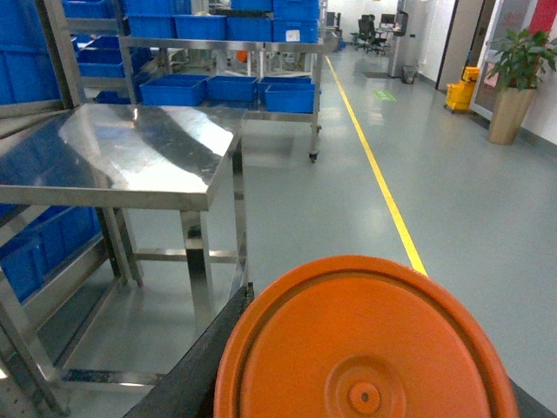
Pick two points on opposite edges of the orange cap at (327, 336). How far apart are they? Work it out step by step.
Actual size: about 4.8 cm
Endpoints: (230, 336), (486, 336)
Size in pixels = 486 - 230 = 256 px
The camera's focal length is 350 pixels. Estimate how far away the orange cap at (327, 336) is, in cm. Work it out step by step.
Depth = focal length * actual size / size in pixels = 350 * 4.8 / 256 = 6.6 cm
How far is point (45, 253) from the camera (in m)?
1.141
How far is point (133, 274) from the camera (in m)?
1.495
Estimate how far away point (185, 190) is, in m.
0.641
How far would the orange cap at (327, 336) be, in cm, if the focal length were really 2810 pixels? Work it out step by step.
Depth = focal length * actual size / size in pixels = 2810 * 4.8 / 256 = 52.7 cm
